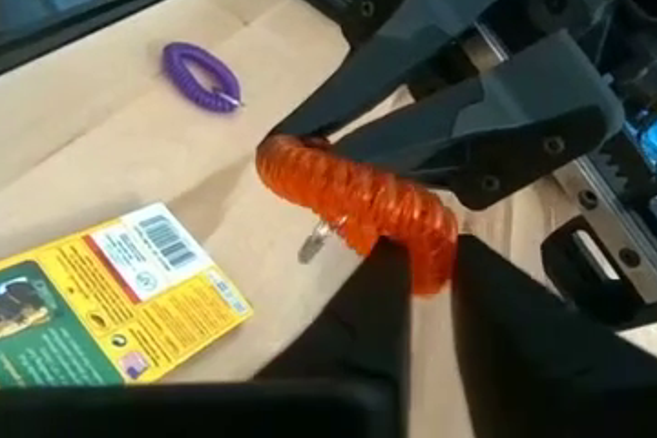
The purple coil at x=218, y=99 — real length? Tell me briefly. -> 6.0 cm or so.
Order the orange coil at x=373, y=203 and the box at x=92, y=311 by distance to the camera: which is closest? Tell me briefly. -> the orange coil
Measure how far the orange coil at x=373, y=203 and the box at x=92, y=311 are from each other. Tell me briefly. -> Around 17.2 cm, point to point.
